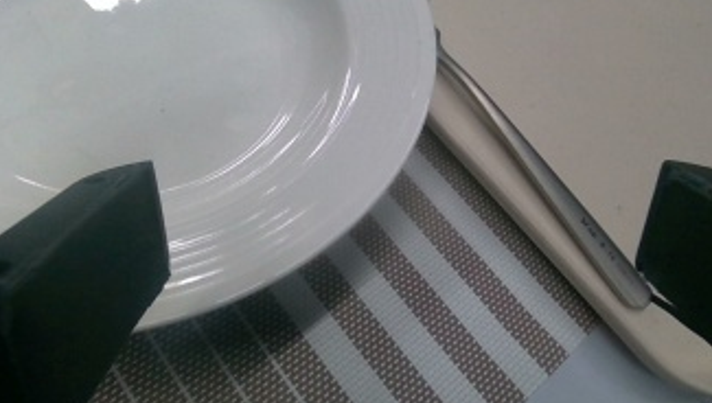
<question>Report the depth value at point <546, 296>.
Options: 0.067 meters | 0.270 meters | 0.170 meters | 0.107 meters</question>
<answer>0.170 meters</answer>
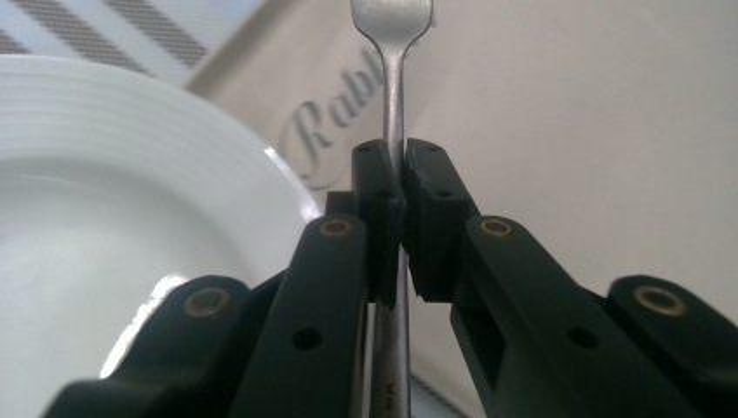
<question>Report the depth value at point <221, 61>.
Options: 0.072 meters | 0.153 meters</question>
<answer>0.153 meters</answer>
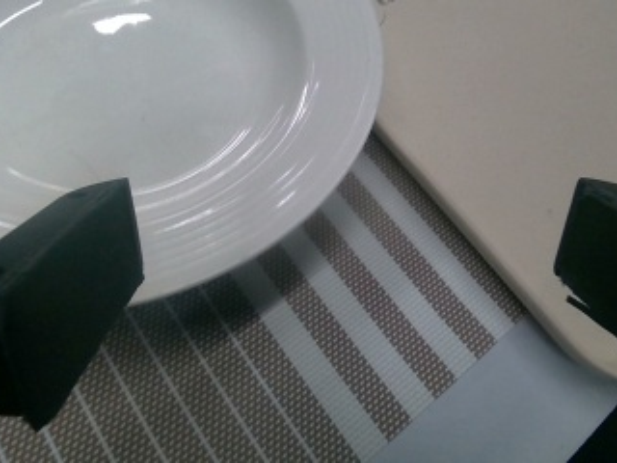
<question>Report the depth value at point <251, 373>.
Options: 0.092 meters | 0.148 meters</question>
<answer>0.148 meters</answer>
